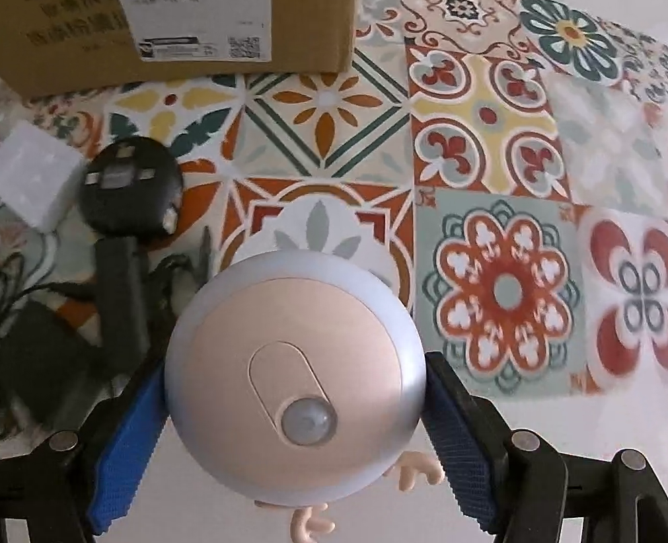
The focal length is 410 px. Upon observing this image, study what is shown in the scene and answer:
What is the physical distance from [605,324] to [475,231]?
0.088 m

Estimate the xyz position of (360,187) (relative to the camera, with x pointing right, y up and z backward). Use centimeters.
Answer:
(1.3, 4.0, -19.5)

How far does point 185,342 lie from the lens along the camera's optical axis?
0.096m

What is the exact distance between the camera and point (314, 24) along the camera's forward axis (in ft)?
0.561

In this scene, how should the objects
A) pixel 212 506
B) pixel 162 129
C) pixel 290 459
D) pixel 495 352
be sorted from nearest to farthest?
pixel 290 459 → pixel 212 506 → pixel 495 352 → pixel 162 129

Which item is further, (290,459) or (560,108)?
(560,108)

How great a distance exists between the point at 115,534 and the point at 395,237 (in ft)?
0.653

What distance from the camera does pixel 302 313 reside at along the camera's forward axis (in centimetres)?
9.6

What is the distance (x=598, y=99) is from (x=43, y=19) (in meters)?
0.345

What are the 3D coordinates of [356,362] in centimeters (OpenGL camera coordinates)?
(0.5, -2.1, -9.4)

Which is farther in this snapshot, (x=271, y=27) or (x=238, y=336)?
(x=271, y=27)

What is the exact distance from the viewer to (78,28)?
0.513 feet

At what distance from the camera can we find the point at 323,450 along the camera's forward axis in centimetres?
9.1

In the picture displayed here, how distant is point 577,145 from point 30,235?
1.072 feet

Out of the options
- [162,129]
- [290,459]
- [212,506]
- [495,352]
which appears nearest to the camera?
[290,459]

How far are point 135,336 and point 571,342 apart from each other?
198 mm

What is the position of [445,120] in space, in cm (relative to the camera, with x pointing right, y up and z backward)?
(6.2, 8.1, -20.6)

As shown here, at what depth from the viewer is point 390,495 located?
157 millimetres

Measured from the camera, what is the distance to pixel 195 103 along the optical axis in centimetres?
20.9

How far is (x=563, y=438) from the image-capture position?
0.163 m

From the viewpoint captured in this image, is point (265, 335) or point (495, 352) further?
point (495, 352)

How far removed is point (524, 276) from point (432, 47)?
0.150 m

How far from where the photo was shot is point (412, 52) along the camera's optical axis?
8.72 inches
